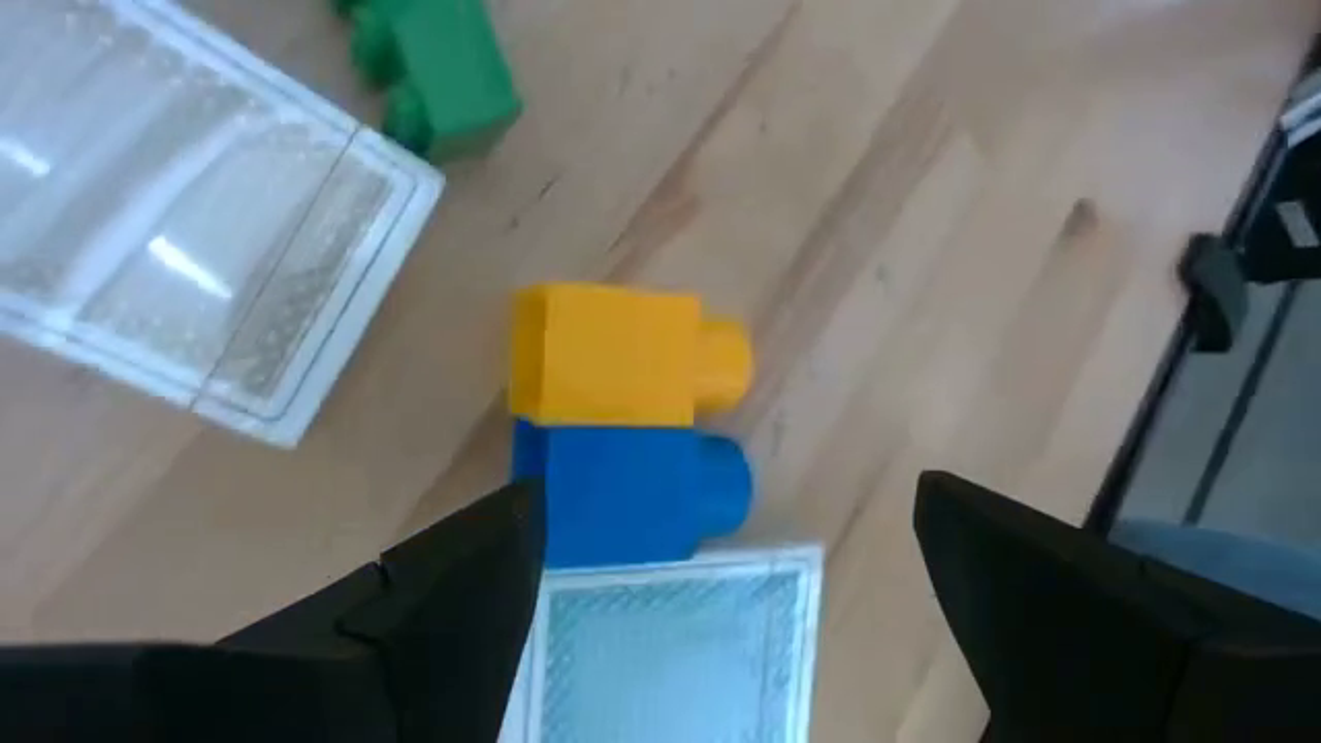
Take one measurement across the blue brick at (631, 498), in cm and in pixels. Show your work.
Actual size ≈ 3.0 cm
Edges: (628, 562), (635, 428)
Size in the image = √((635 - 628)² + (562 - 428)²) = 134 px
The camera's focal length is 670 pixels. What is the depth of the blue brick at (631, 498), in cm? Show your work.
Depth = focal length · actual size / size in the image = 670 · 3.0 / 134 = 15.0 cm
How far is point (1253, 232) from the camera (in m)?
0.339
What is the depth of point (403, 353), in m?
0.157
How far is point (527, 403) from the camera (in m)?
0.149
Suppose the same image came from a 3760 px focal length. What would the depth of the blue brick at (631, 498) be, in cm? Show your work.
Depth = focal length · actual size / size in the image = 3760 · 3.0 / 134 = 84.2 cm
